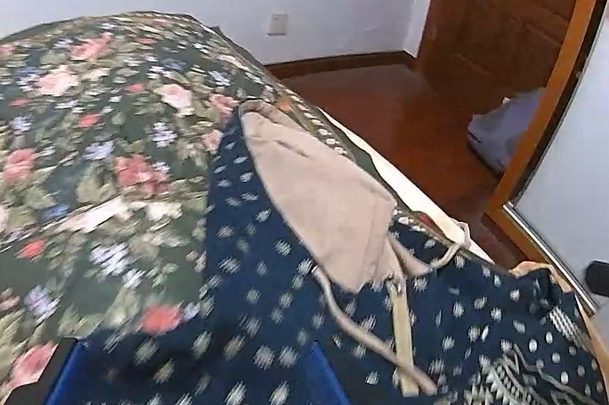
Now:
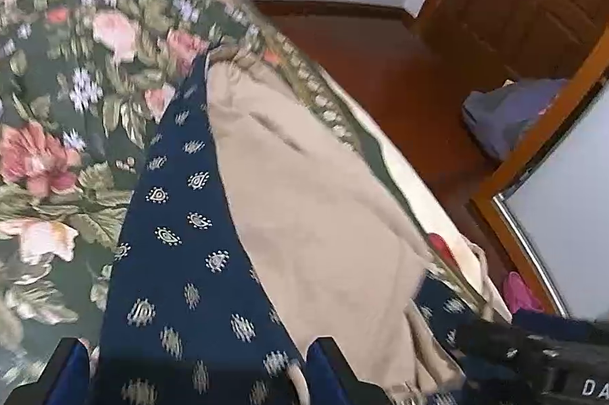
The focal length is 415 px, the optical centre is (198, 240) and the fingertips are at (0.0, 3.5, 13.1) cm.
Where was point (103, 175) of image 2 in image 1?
[184, 184]
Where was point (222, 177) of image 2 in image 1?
[260, 175]
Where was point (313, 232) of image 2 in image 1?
[320, 198]
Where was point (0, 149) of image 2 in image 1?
[116, 171]
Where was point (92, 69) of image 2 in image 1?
[166, 121]
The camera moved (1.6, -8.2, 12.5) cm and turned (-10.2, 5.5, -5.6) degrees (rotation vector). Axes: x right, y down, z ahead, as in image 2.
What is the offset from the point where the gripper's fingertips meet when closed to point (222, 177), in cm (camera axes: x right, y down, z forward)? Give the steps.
In image 1: (260, 175)
Lens distortion: small
Without the rotation = (260, 175) rotated by (10.2, -5.5, 5.6) degrees = (231, 102)
Shift in y = 102 - 177 = -75 px
Pixels from centre = 102 - 240 = -138 px
Depth = (focal length · move down - pixels from centre · move ahead) / shift = (415 · (-8.2) - (-138) · 12.5) / (-75) = (-3403 - (-1725)) / (-75) = -1678 / (-75) = 22.4 cm
Right of the camera = (x - centre x) · depth / focal length = (222 - 198) · 22.4 / 415 = 1.3 cm
Down from the camera = (y - centre y) · depth / focal length = (177 - 240) · 22.4 / 415 = -3.4 cm
Offset = (right, down, depth) - fingertips = (1.3, -3.4, 22.4) - (0.0, 3.5, 13.1) = (1.3, -6.9, 9.3) cm
Between the fingers? no
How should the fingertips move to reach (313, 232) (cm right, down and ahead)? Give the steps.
In image 1: (320, 198)
Lens distortion: small
Without the rotation = (320, 198) rotated by (10.2, -5.5, 5.6) degrees = (288, 134)
Shift in y = 134 - 232 = -98 px
Pixels from centre = 134 - 240 = -106 px
Depth = (focal length · move down - pixels from centre · move ahead) / shift = (415 · (-8.2) - (-106) · 12.5) / (-98) = (-3403 - (-1325)) / (-98) = -2078 / (-98) = 21.2 cm
Right of the camera = (x - centre x) · depth / focal length = (313 - 198) · 21.2 / 415 = 5.9 cm
Down from the camera = (y - centre y) · depth / focal length = (232 - 240) · 21.2 / 415 = -0.4 cm
Offset = (right, down, depth) - fingertips = (5.9, -0.4, 21.2) - (0.0, 3.5, 13.1) = (5.9, -3.9, 8.1) cm
Between the fingers? no
